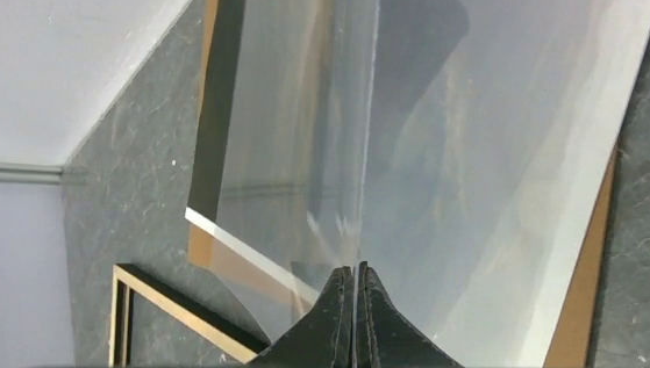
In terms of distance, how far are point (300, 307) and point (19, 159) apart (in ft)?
2.549

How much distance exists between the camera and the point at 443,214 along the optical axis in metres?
0.286

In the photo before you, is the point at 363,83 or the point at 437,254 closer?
the point at 437,254

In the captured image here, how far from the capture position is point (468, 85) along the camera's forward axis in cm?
27.9

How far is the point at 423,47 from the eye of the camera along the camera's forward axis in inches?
12.02

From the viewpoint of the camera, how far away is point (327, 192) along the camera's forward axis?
36.9cm

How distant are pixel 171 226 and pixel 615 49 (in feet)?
1.576

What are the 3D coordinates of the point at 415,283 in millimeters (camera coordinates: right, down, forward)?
(55, 61, 298)

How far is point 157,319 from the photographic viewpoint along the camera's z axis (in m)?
0.598

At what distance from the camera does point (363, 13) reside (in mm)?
347

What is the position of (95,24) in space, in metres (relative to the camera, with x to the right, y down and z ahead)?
(-0.267, -0.185, 0.621)

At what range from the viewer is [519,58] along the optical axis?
0.256m

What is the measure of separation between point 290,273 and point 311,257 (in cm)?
3.0

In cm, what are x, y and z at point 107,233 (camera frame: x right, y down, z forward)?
(-31.1, 7.3, 74.1)

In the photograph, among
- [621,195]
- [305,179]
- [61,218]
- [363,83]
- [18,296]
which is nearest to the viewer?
[621,195]

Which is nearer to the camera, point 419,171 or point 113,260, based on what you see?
point 419,171

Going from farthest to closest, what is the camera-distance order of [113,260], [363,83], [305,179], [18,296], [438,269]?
[18,296], [113,260], [305,179], [363,83], [438,269]

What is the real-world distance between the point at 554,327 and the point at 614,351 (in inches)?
1.09

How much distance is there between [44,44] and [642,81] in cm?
65.3

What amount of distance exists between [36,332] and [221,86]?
68.3 centimetres

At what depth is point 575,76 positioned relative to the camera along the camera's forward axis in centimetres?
23.2

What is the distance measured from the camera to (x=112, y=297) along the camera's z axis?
0.655 meters

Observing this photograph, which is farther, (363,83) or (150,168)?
(150,168)
